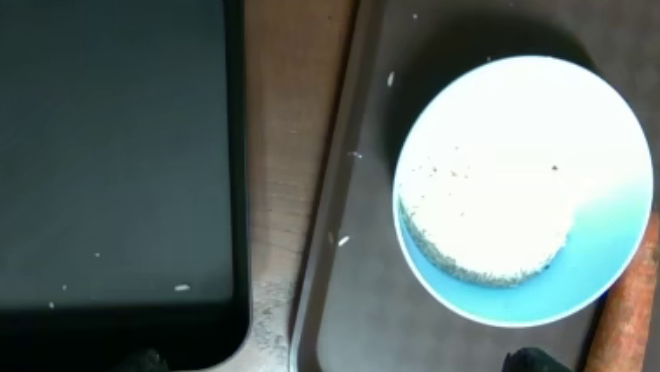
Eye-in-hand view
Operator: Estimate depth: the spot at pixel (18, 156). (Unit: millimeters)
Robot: 265
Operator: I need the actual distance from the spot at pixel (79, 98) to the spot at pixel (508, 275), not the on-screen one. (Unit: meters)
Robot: 0.226
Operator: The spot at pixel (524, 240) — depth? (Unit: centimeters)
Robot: 28.8
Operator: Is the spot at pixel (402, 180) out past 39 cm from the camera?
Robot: No.
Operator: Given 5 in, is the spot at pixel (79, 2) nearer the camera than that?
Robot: No.
